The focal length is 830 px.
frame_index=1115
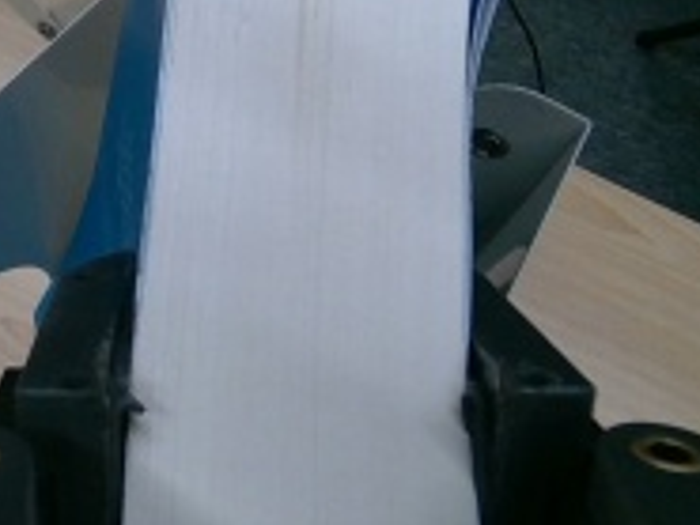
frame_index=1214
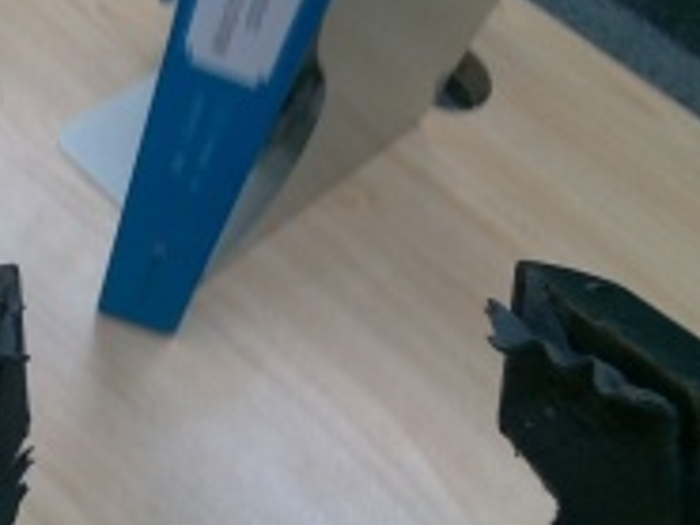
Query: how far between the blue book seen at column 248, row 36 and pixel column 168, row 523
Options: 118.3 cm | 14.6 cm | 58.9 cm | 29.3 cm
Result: 14.6 cm
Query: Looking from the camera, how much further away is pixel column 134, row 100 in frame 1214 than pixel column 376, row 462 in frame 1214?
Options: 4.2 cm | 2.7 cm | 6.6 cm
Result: 4.2 cm
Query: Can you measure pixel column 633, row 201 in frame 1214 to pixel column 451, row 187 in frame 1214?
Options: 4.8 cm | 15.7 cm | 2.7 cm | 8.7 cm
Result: 8.7 cm
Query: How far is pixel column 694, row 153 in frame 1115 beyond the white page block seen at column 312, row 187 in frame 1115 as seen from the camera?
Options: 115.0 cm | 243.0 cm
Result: 115.0 cm
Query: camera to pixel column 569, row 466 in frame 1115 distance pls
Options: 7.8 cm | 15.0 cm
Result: 7.8 cm
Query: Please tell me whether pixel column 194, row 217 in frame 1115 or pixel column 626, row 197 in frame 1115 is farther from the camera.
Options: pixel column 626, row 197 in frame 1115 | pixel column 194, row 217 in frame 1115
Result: pixel column 626, row 197 in frame 1115
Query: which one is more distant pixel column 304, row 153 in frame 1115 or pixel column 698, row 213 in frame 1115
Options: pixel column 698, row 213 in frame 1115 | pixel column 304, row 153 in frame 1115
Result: pixel column 698, row 213 in frame 1115
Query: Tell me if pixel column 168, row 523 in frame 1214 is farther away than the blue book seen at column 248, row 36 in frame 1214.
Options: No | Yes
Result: Yes
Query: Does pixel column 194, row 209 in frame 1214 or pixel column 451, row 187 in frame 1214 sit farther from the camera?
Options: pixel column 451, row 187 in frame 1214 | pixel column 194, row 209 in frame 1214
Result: pixel column 451, row 187 in frame 1214
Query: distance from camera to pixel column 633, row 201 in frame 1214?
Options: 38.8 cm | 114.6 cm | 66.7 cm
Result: 38.8 cm
